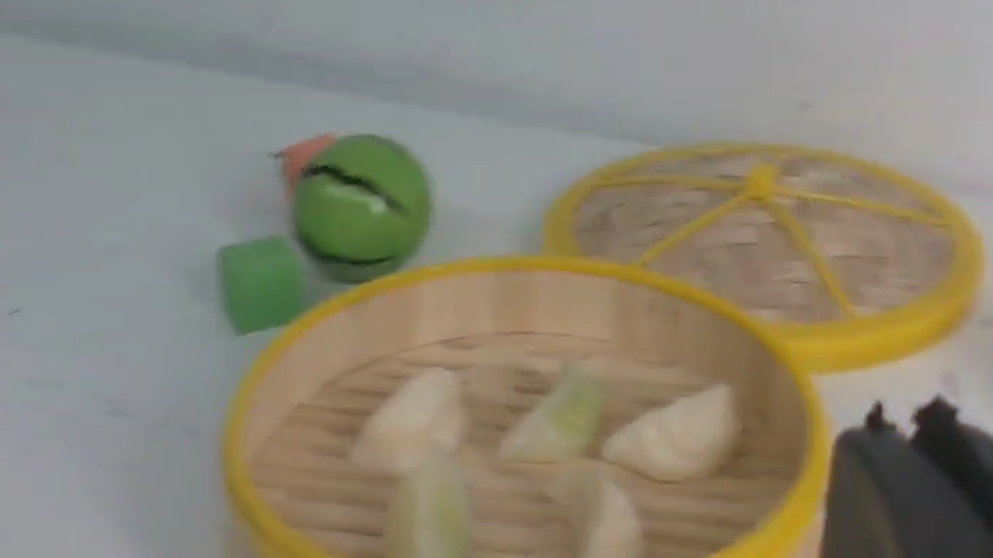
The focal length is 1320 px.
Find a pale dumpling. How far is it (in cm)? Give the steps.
Pixel: (427, 510)
Edge pixels: (386, 524), (468, 521)
Apparent size = sqrt((468 - 386)**2 + (524 - 521)**2) = 82 px
Physical size ~ 3.0 cm
Depth = focal length * physical size / apparent size = 1320 * 3.0 / 82 = 48.3 cm
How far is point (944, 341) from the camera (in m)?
0.625
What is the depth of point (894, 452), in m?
0.103
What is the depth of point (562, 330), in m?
0.594
